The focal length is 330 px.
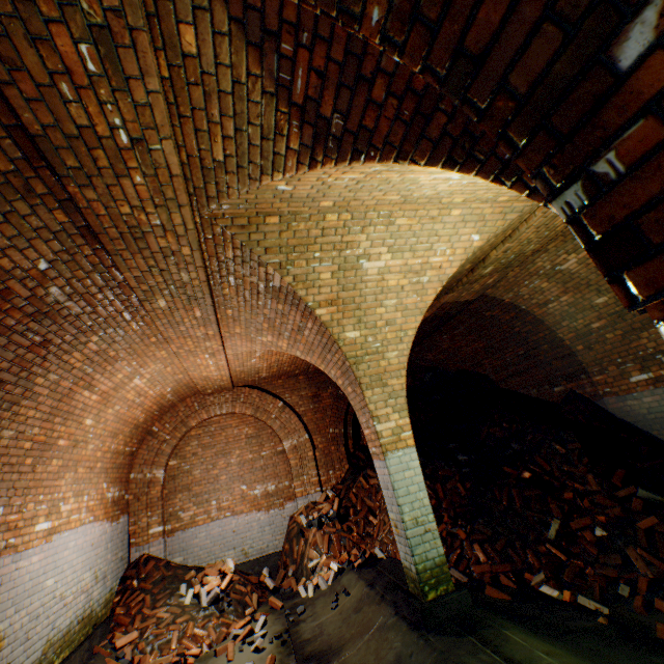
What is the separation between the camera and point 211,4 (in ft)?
5.61

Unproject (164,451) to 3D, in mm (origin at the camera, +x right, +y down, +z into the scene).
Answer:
(-4254, 3043, 8430)

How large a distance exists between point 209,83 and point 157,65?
0.94 feet

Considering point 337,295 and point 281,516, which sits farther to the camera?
point 281,516

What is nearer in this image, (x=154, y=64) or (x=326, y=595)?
(x=154, y=64)

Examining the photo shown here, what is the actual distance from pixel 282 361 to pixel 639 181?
769cm

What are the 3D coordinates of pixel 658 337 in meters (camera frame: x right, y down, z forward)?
(5.34, 0.09, 5.43)

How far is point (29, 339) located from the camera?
3537mm

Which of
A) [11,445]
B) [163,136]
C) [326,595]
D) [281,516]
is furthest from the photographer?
[281,516]

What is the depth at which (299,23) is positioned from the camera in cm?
170

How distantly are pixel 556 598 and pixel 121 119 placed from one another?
6806mm

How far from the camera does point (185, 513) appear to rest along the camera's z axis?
326 inches

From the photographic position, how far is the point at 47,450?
15.3 ft

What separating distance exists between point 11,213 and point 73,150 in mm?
829

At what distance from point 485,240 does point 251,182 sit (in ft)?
10.6

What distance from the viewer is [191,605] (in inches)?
247

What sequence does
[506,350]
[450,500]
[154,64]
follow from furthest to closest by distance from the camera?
[506,350], [450,500], [154,64]

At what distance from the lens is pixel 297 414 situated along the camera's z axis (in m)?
9.46

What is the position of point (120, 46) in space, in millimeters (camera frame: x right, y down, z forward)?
(-1117, -1512, 1756)

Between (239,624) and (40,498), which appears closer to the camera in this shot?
(40,498)

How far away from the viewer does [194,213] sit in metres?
3.09

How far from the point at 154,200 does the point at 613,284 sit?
3.02m

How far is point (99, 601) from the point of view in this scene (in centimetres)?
589
